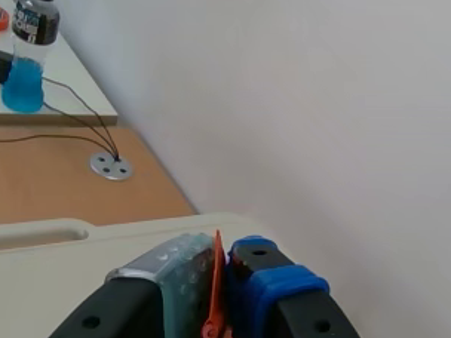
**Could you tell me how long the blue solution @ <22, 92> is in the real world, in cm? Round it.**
9 cm.

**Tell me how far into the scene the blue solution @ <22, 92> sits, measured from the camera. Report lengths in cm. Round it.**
100 cm.

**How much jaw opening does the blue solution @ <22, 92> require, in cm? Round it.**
6 cm.

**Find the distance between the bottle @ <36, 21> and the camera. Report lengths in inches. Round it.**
36 in.

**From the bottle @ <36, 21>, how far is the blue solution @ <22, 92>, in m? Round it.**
0.14 m.

